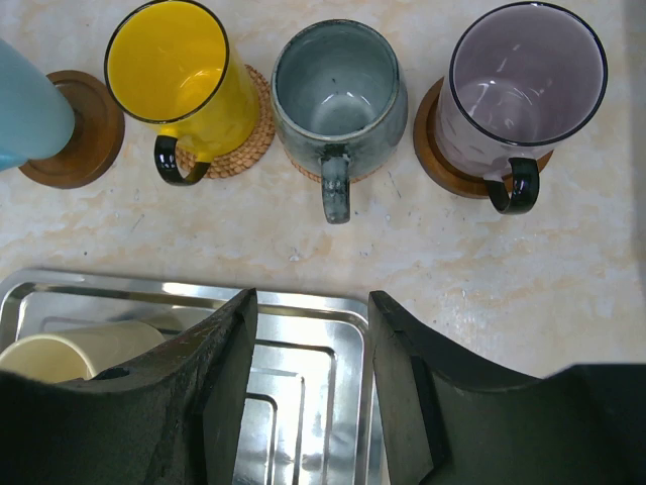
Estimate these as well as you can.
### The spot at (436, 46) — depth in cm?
33.3

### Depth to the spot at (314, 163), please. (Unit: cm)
26.7

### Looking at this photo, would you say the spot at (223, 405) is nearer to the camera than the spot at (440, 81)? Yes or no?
Yes.

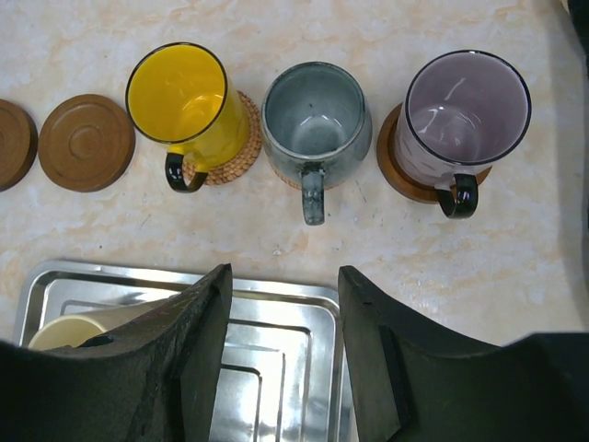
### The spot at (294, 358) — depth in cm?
34.1

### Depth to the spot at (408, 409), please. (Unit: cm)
6.7

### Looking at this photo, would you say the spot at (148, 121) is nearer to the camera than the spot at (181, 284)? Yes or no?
Yes.

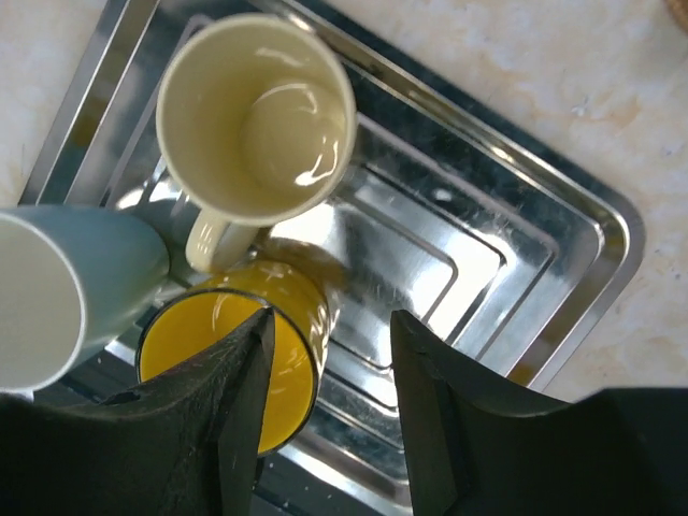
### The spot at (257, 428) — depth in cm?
11.9

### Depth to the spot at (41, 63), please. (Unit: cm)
26.1

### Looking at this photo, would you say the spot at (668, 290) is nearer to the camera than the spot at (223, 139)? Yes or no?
No.

